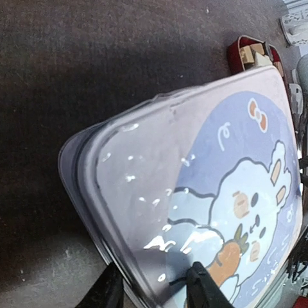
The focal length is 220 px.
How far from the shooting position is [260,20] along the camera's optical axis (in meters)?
0.32

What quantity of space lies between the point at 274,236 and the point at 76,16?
0.22 metres

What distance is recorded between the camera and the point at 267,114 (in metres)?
0.13

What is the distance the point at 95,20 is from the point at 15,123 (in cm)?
8.9

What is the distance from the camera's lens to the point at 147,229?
0.08m

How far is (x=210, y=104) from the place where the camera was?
3.87 inches

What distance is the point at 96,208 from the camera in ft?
0.23

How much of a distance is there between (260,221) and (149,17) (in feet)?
0.59

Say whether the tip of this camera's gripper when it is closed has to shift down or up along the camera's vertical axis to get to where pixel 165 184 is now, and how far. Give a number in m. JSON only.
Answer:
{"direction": "up", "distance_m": 0.044}

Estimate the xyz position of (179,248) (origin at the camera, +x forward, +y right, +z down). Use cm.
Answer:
(8.6, 1.1, 4.1)

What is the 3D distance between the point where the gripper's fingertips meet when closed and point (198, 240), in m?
0.03

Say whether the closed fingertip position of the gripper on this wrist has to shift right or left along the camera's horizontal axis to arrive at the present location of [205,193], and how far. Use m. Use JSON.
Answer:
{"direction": "right", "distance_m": 0.023}

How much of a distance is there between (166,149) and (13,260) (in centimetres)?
10.4

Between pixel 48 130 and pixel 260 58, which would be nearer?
pixel 48 130

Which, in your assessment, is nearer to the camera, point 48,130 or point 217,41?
point 48,130

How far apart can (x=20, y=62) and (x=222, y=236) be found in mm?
147

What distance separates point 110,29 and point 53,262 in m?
0.16

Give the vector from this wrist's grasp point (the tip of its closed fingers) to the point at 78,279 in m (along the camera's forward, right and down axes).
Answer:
(0.025, -0.049, 0.025)

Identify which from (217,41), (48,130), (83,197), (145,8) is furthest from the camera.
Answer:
(217,41)

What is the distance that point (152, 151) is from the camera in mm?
80

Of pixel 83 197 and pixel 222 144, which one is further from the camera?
pixel 222 144

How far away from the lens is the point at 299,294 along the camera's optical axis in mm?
561

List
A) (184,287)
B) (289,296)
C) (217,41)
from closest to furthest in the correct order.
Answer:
1. (184,287)
2. (217,41)
3. (289,296)

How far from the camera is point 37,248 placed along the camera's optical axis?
103 mm

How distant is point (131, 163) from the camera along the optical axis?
0.07m

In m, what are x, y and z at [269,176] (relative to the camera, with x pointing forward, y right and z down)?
(0.132, 0.078, 0.015)

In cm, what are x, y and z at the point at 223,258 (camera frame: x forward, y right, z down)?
(10.5, 3.9, 5.7)
